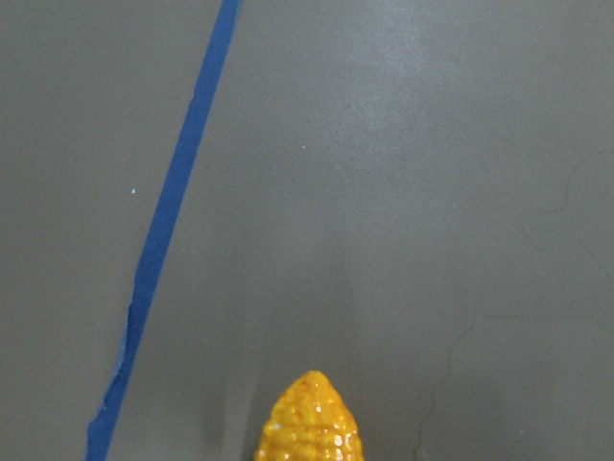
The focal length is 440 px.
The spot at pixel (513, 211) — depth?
0.201 m
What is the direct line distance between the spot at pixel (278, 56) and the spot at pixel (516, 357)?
0.173 m
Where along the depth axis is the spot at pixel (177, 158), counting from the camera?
0.198 m
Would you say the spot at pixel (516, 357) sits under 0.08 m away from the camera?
no
